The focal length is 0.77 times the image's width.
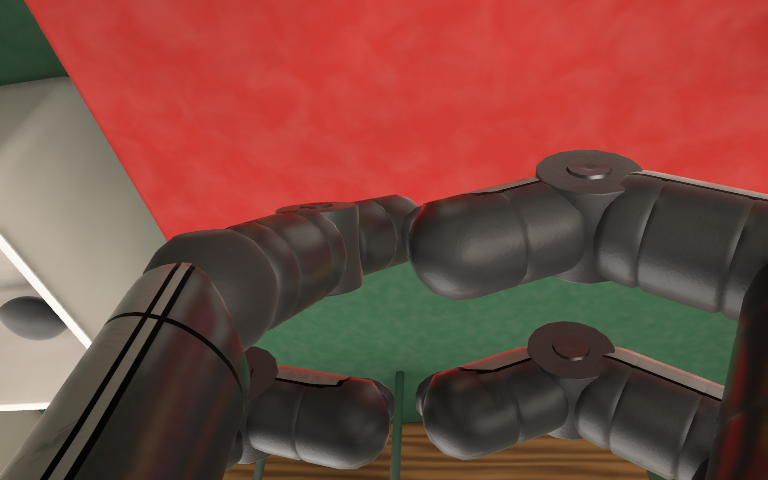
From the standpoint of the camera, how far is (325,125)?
0.656 metres

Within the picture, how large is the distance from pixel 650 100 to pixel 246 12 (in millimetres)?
415

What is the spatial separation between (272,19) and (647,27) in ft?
1.168

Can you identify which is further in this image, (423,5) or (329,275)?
(423,5)

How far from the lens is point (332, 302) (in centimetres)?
206.2

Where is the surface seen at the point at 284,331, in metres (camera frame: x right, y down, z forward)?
(-0.367, 0.337, 2.194)

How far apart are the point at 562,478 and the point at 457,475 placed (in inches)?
15.90

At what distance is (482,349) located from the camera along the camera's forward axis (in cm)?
219.7

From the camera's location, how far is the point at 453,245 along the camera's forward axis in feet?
0.274

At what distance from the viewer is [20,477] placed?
0.050 meters

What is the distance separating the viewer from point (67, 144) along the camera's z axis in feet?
4.743

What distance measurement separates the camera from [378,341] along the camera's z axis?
2.201 metres

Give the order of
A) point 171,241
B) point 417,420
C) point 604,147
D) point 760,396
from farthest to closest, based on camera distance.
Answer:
point 417,420
point 604,147
point 171,241
point 760,396

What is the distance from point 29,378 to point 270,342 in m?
0.792

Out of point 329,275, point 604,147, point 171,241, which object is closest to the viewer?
point 171,241

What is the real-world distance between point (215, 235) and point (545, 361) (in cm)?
6.4

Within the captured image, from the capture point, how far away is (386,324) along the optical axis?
2.129 meters

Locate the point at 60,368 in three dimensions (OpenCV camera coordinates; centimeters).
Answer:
(-94.9, 37.7, 174.6)

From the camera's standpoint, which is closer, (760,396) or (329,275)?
(760,396)

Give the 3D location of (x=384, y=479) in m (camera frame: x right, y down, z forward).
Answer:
(0.002, 0.974, 2.421)

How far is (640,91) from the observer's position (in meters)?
0.605

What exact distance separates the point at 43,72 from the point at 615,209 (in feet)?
5.676

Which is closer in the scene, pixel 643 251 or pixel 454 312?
pixel 643 251
